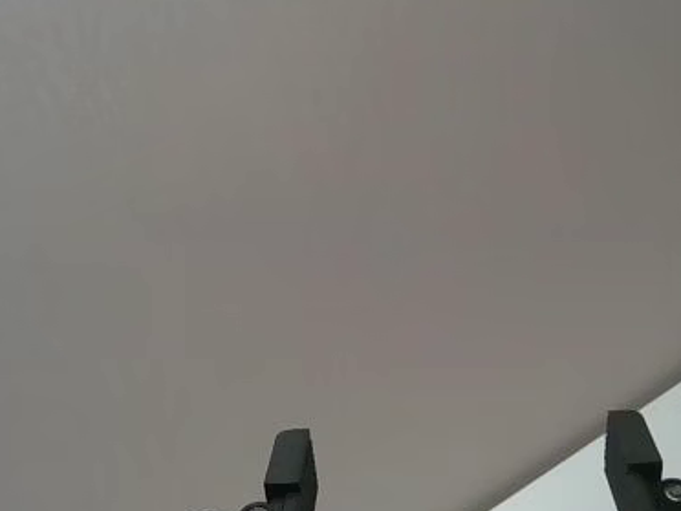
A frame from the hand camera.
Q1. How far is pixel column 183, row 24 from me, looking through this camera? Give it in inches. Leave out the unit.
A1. 12.0

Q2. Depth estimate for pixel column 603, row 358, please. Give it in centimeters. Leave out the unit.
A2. 43.0

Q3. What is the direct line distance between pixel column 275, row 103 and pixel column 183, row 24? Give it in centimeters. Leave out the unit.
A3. 5.1

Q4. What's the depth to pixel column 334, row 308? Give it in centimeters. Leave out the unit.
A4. 35.8

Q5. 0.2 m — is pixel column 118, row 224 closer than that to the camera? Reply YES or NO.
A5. NO.

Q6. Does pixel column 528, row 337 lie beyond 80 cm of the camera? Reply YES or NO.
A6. NO.

